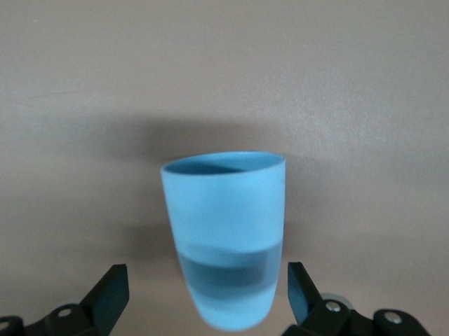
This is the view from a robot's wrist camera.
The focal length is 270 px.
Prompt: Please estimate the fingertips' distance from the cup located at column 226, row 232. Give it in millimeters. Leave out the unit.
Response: 31

